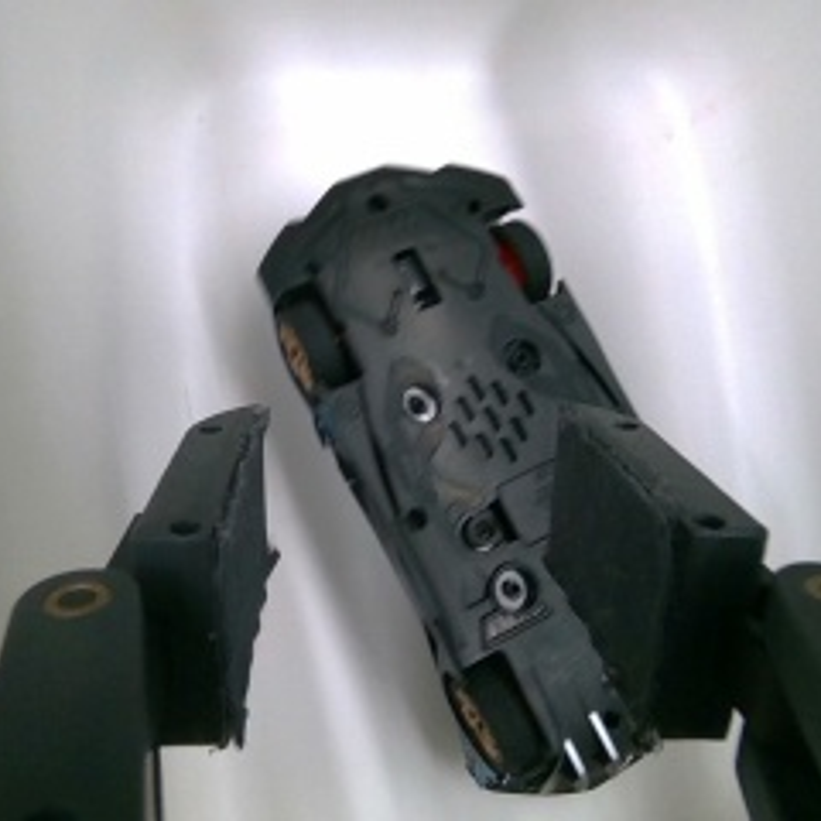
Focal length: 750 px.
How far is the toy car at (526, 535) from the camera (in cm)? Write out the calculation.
Actual size ≈ 14.7 cm
Edge pixels: (363, 176), (629, 761)
Size in pixels = √((629 − 363)² + (761 − 176)²) = 643 px
Distance from the camera = focal length × actual size / size in pixels = 750 × 14.7 / 643 = 17.1 cm
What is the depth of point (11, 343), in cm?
20.0
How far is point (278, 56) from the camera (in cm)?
21.5
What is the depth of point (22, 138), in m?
0.206
